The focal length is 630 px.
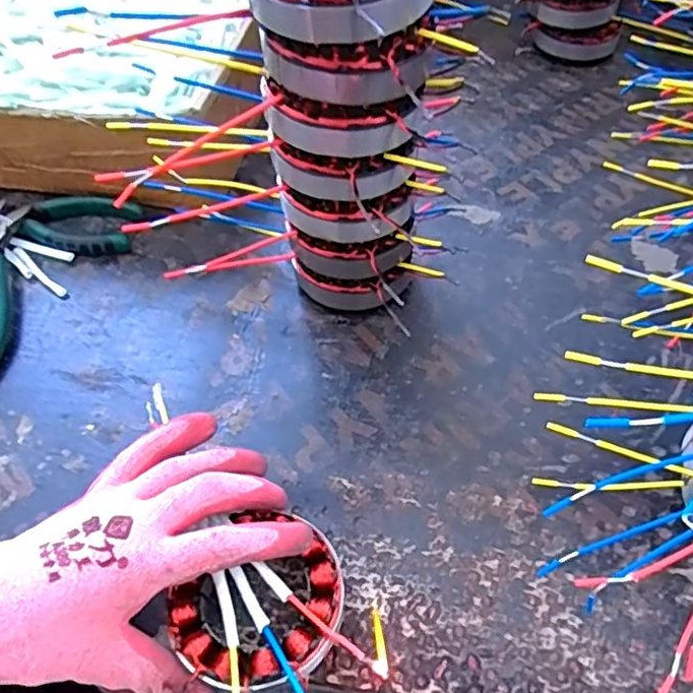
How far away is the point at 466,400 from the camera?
0.407 meters

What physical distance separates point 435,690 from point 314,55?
12.26 inches

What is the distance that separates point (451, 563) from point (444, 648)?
4.5 cm

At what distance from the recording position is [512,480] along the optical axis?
1.222 ft

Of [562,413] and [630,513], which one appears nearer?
[630,513]

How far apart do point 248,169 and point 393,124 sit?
0.248 meters

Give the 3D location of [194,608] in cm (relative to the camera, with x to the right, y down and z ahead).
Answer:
(-7.5, 13.0, 31.2)

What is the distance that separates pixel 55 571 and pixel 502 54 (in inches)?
24.40

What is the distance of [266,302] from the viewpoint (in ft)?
1.524

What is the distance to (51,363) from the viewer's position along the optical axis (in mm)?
437

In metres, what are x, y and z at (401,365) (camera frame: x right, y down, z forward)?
(0.038, 0.013, 0.427)

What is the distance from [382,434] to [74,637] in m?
0.199

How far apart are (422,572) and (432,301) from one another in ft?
0.648

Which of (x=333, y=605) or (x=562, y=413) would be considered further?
(x=562, y=413)

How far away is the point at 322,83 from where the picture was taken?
1.005 ft

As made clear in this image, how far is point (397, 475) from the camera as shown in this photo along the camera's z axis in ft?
1.244

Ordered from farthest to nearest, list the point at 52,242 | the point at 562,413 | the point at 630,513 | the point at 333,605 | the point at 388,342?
the point at 52,242, the point at 388,342, the point at 562,413, the point at 630,513, the point at 333,605

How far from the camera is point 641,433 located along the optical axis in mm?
387

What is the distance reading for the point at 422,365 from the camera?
426 millimetres

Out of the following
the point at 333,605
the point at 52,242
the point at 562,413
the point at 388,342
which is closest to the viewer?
the point at 333,605

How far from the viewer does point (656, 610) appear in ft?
1.055

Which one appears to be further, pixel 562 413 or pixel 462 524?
pixel 562 413

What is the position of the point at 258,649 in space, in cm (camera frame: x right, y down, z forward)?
(-4.2, 14.5, 29.8)
